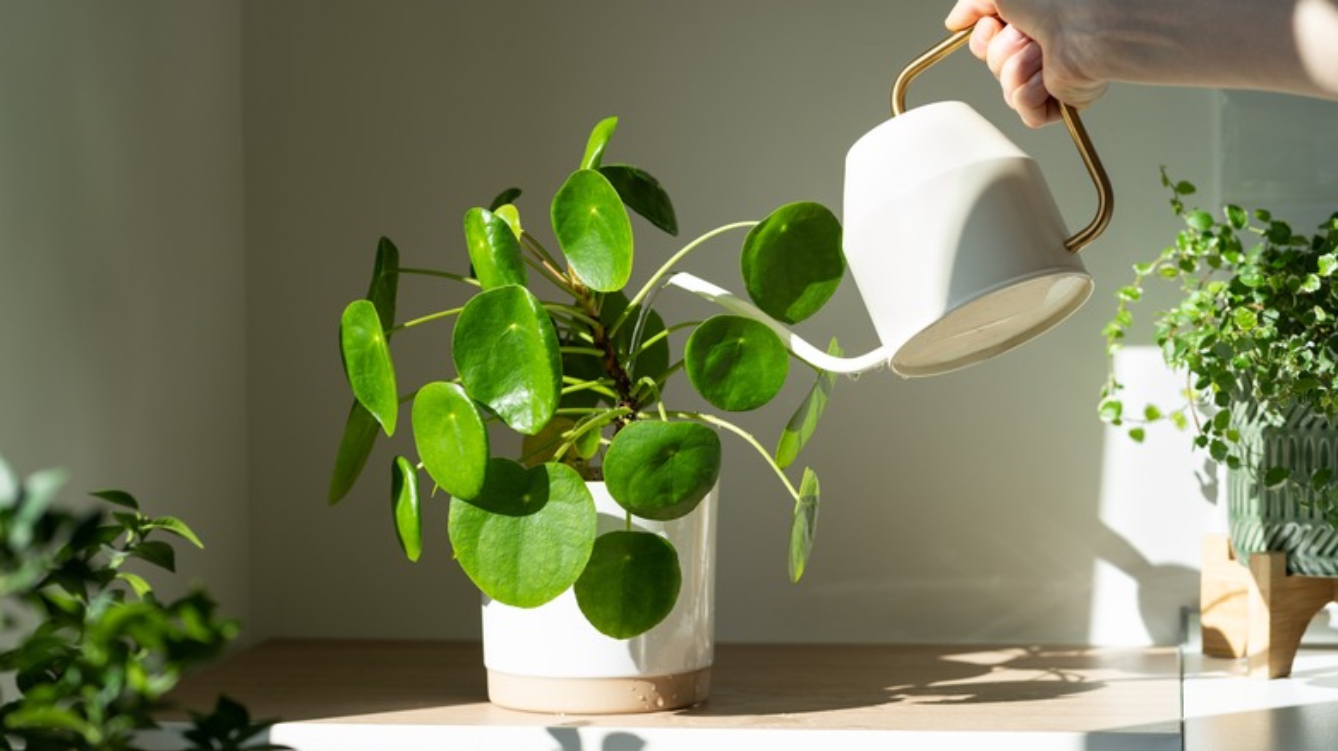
The range from the camera to the gold metal handle loop is 1.2 meters.
From the lens, the spot at (1335, 348) is about 1.5 meters away.
The distance from the camera to the white watering can is 1.2 meters.
Comparing the beige pot base with the spot at (1265, 126), the object at greater depth is the spot at (1265, 126).
